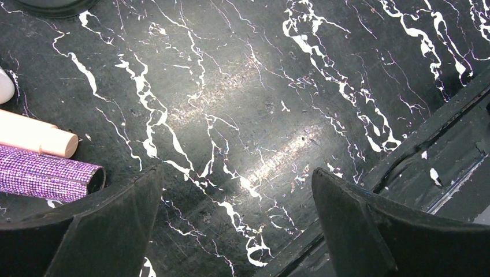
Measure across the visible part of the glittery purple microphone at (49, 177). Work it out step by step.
True size ≈ 3.6 cm
Edges: (46, 197), (54, 156)
Size in pixels = √((54 − 46)² + (197 − 156)²) = 42 px
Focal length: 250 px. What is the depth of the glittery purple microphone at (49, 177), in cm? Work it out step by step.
Depth = focal length × true size / size in pixels = 250 × 3.6 / 42 = 21.4 cm
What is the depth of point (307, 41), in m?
0.31
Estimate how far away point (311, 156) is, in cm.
30.3
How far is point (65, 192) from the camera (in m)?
0.21
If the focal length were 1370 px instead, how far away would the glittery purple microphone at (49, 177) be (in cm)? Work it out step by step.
Depth = focal length × true size / size in pixels = 1370 × 3.6 / 42 = 117.4 cm
